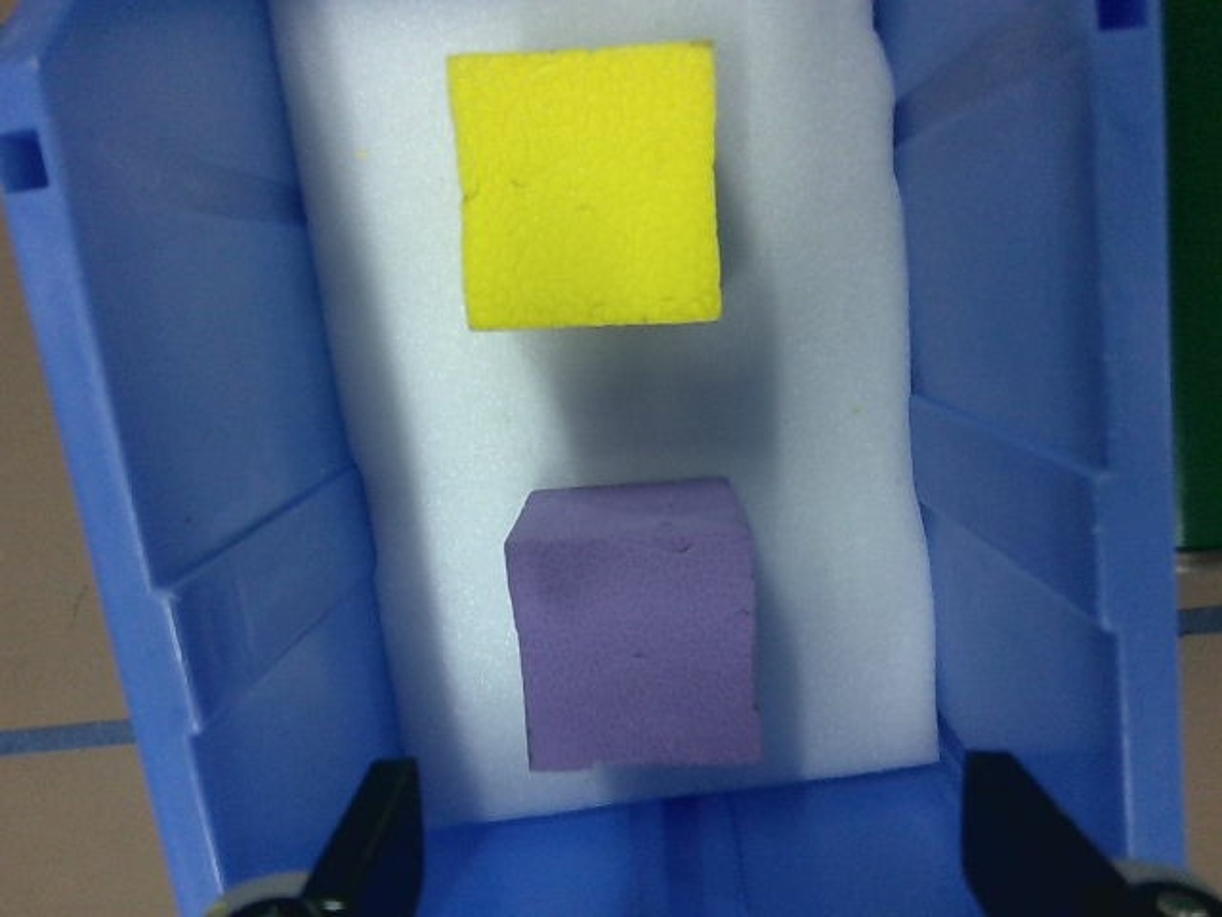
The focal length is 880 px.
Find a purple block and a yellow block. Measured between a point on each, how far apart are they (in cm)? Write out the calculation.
Purple block: at (638, 621), depth ~ 21.5 cm
Yellow block: at (587, 188), depth ~ 19.6 cm
Difference across the image ~ 10.0 cm
Depth difference = 21.5 - 19.6 = 1.9 cm
Distance = sqrt(difference across the image**2 + depth difference**2) = sqrt(10.0**2 + 1.9**2) = 10.2 cm
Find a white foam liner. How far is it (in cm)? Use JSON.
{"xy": [841, 575], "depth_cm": 27.5}
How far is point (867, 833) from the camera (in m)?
0.265
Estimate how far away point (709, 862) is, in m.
0.262
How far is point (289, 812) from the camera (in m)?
0.211
